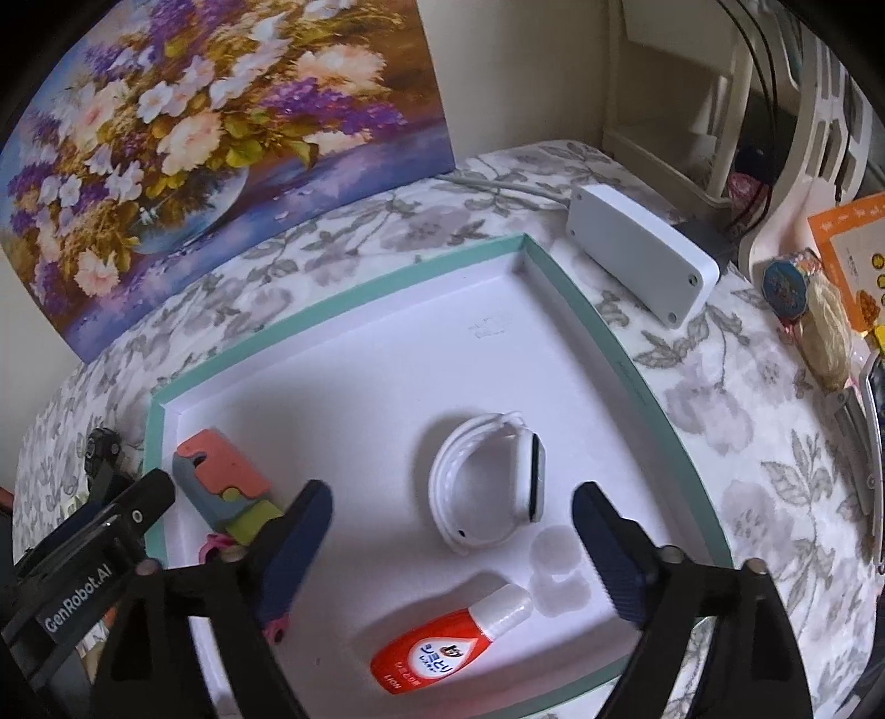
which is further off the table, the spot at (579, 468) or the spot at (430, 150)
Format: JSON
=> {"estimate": "spot at (430, 150)"}
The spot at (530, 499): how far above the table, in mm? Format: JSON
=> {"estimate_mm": 36}
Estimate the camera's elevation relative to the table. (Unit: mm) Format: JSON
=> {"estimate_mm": 166}
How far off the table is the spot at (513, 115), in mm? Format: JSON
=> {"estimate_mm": 30}
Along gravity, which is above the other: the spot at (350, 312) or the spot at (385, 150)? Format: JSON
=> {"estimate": "spot at (385, 150)"}
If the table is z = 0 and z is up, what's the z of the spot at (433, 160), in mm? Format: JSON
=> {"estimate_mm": 19}
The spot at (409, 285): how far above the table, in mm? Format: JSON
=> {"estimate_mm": 19}
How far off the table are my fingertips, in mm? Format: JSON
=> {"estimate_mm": 35}
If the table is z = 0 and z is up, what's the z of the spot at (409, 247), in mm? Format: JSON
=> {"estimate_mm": 0}
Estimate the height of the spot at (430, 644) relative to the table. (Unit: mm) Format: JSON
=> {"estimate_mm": 23}
